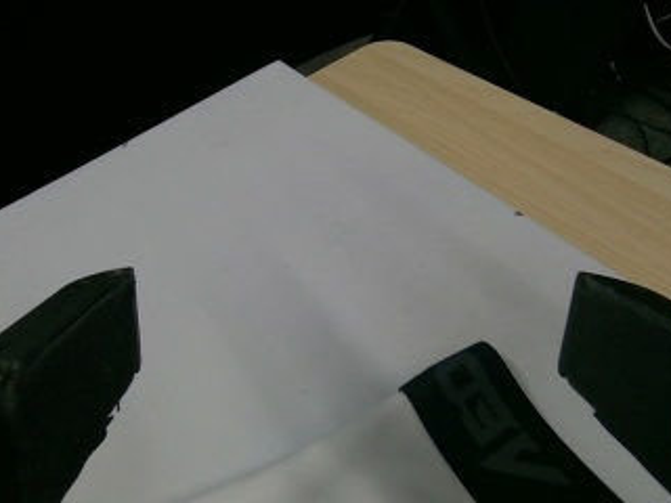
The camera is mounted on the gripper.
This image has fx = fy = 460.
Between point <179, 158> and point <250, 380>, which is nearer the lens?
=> Point <250, 380>
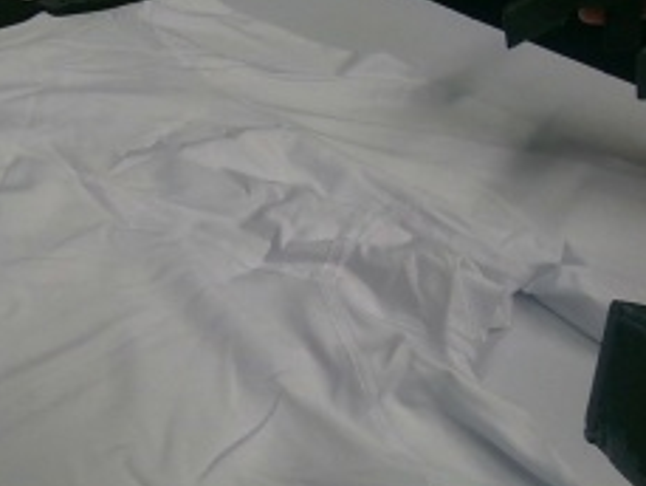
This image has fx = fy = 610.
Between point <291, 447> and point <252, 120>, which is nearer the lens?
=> Point <291, 447>
